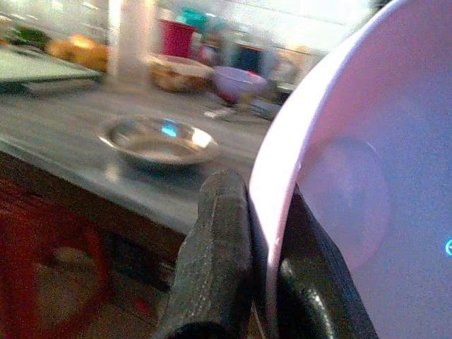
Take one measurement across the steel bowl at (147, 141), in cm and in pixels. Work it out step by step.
Physical size: about 12.5 cm
Opposite edges: (103, 141), (215, 141)
Size in pixels = 215 - 103 = 112 px
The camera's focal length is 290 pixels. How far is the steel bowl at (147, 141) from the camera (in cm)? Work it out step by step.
Distance = focal length * physical size / size in pixels = 290 * 12.5 / 112 = 32.4 cm
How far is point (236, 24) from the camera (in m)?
0.82
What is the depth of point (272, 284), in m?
0.06
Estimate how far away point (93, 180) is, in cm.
27.9
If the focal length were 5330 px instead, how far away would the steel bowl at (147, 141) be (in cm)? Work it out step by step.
Distance = focal length * physical size / size in pixels = 5330 * 12.5 / 112 = 594.9 cm
